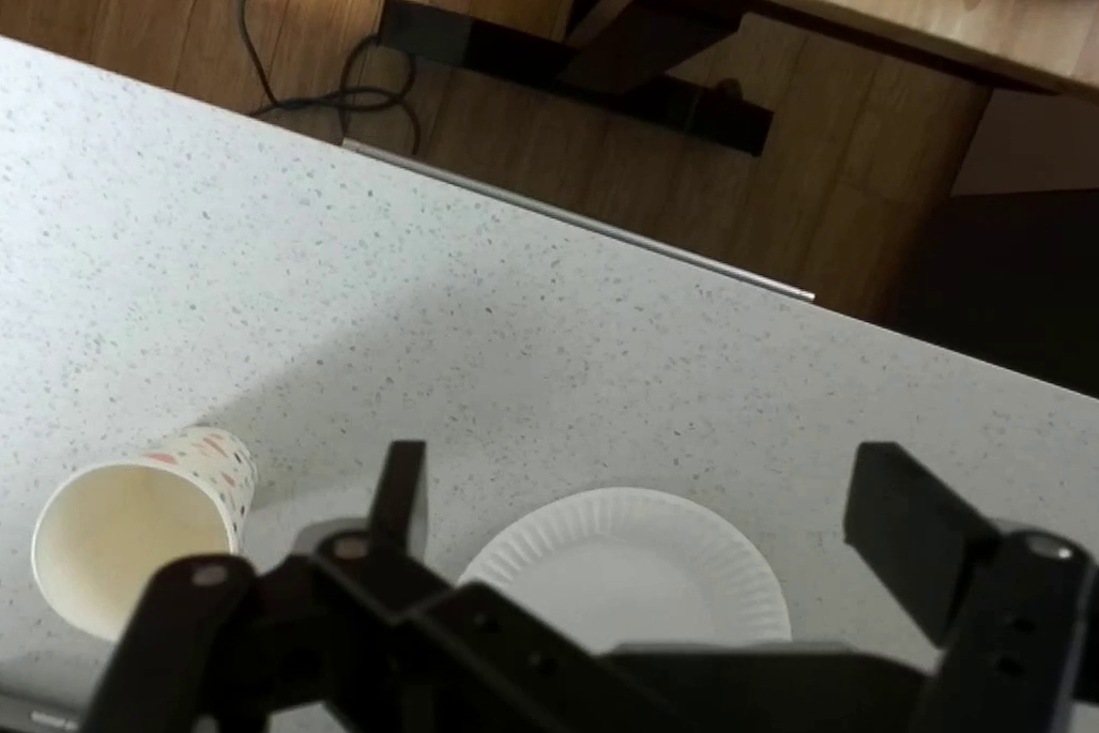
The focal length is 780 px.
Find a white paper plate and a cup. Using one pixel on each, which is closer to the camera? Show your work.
White paper plate: pixel (621, 563), depth ≈ 47.8 cm
Cup: pixel (144, 509), depth ≈ 41.2 cm
Depths: 41.2 < 47.8
Answer: cup
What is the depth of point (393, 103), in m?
1.258
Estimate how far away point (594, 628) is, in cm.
48.8
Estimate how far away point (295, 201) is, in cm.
42.2
